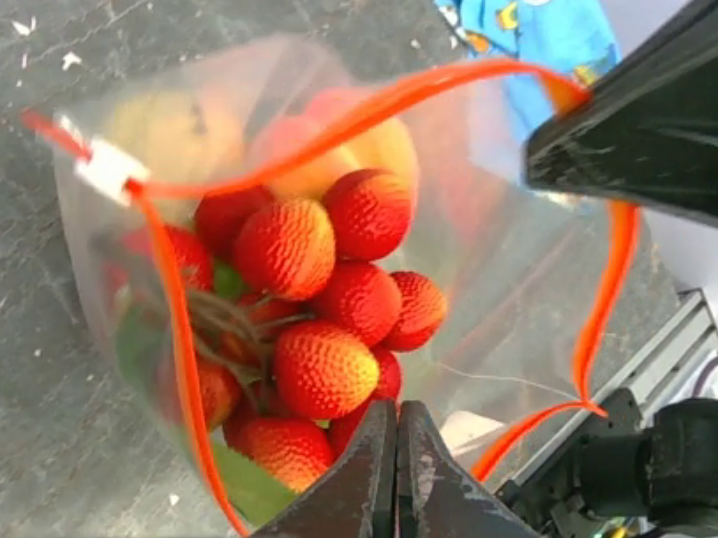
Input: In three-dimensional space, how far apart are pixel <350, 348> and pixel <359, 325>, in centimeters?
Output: 1.3 centimeters
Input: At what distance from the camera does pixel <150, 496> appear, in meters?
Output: 0.338 meters
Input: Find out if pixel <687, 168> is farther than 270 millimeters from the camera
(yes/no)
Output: no
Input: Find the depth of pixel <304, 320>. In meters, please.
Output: 0.258 meters
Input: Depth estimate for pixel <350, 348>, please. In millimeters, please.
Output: 246 millimeters
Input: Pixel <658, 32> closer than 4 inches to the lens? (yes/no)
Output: no
